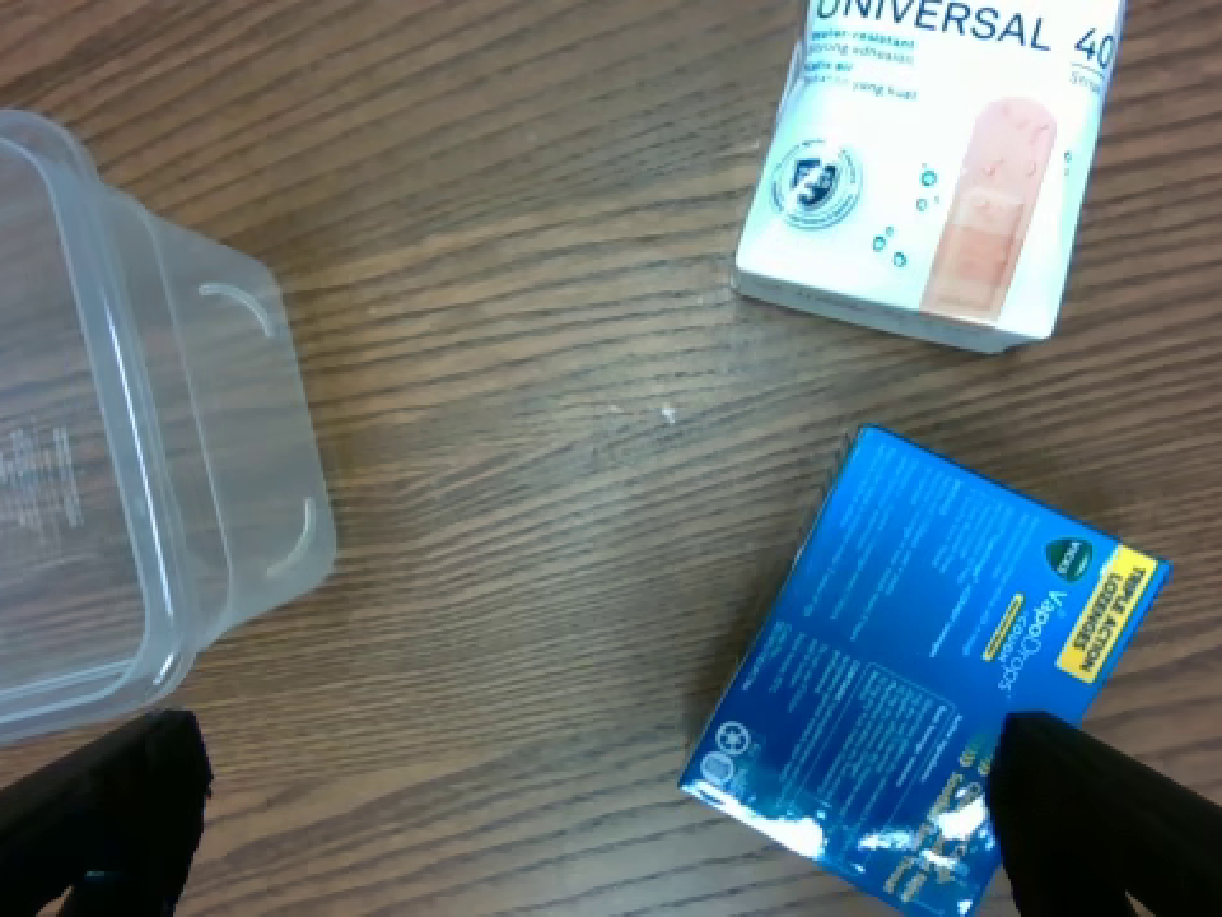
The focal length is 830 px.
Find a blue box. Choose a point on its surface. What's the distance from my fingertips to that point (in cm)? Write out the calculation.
Where the fingertips would meet: pixel (584, 758), depth ~ 9.5 cm
Blue box: pixel (963, 607), depth ~ 20.9 cm
Ahead = object depth - fingertip depth = 20.9 - 9.5 = 11.4 cm
Right of the fingertips ~ 9.6 cm
Down from the fingertips ~ 0.4 cm
Total distance = sqrt(ahead**2 + right**2 + down**2) = sqrt(11.4**2 + 9.6**2 + 0.4**2) = 14.9 cm
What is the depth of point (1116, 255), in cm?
22.8
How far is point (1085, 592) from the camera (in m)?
0.204
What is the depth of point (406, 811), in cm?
26.8
